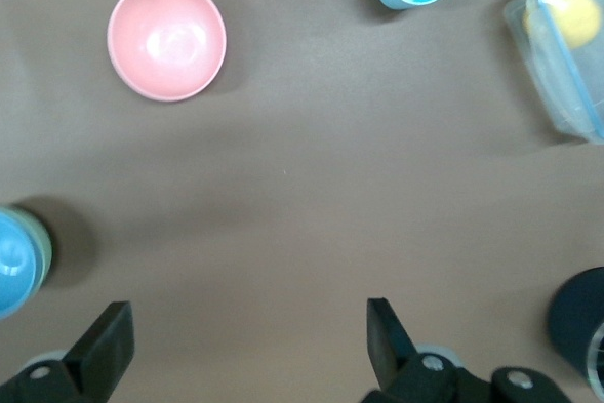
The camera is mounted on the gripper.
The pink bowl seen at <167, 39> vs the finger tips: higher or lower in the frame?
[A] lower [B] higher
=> B
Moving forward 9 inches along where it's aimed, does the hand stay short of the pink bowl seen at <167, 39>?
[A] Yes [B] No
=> A
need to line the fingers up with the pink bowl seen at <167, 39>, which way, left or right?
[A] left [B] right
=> A
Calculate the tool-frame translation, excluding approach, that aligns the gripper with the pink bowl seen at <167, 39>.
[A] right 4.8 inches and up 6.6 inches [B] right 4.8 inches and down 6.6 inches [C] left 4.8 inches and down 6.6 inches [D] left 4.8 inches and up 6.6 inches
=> D
